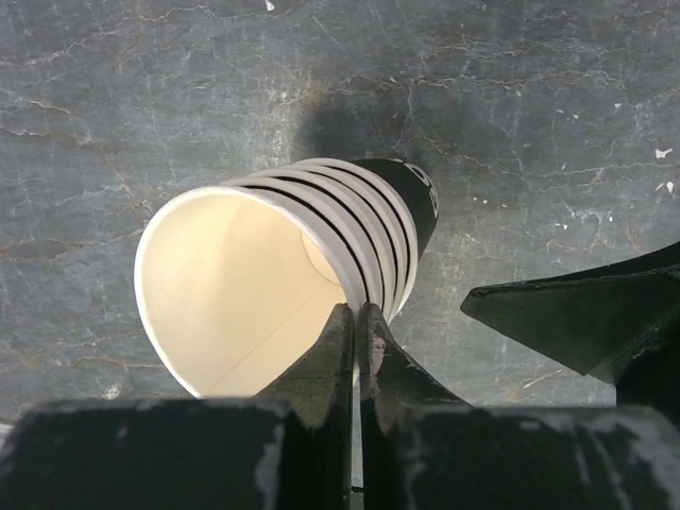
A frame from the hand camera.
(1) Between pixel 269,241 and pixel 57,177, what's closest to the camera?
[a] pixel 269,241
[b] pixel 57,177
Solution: [a]
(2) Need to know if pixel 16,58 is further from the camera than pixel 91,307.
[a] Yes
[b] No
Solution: [b]
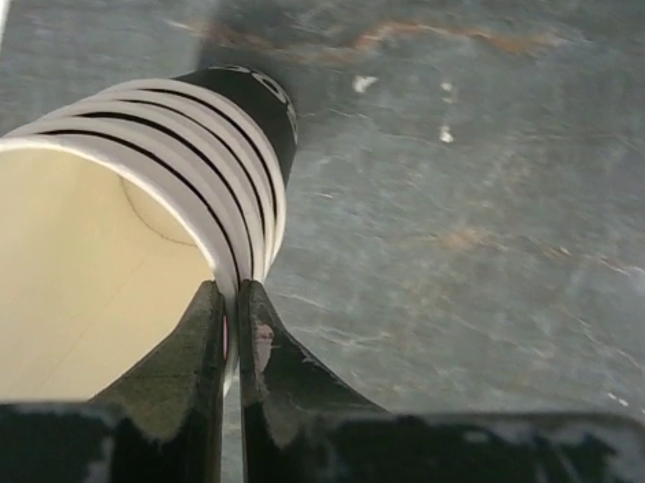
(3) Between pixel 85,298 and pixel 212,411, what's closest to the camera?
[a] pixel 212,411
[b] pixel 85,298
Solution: [a]
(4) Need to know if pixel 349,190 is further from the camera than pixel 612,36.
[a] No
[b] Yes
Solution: [b]
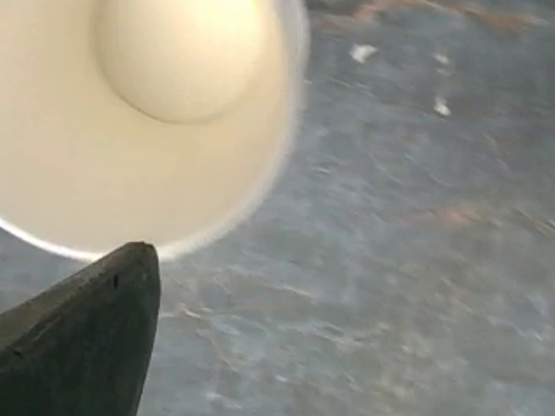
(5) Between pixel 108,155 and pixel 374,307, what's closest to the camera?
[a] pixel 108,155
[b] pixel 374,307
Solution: [a]
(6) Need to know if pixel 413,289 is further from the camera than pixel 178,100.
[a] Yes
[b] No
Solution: [a]
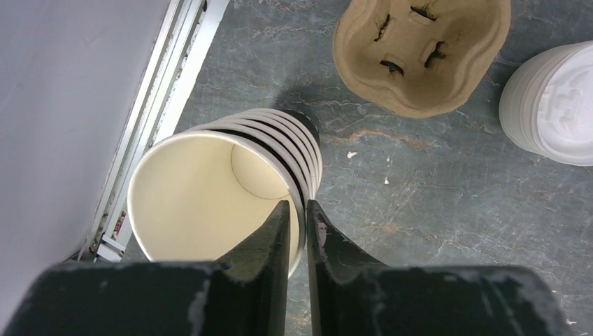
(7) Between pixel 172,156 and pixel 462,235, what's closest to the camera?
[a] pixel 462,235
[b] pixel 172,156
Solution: [b]
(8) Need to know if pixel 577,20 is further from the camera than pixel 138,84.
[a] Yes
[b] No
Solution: [b]
